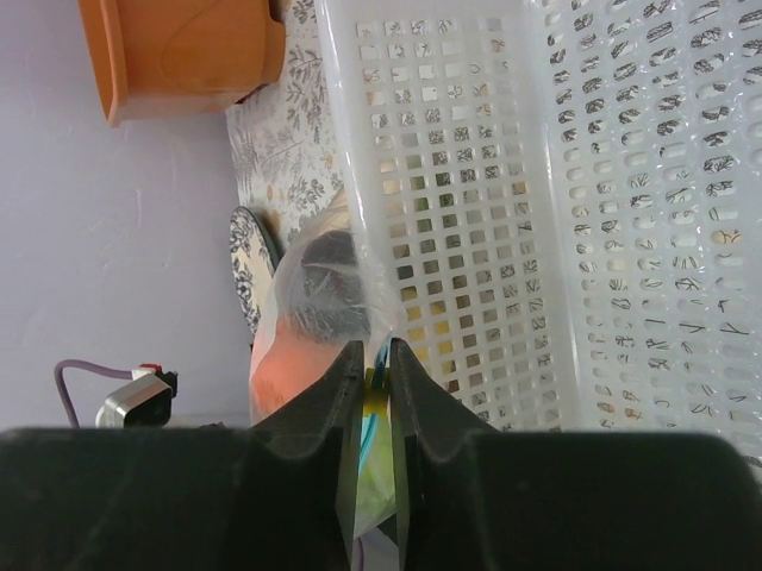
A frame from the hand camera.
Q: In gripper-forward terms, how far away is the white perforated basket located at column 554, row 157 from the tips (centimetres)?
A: About 12.8 centimeters.
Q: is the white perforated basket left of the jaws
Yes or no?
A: No.
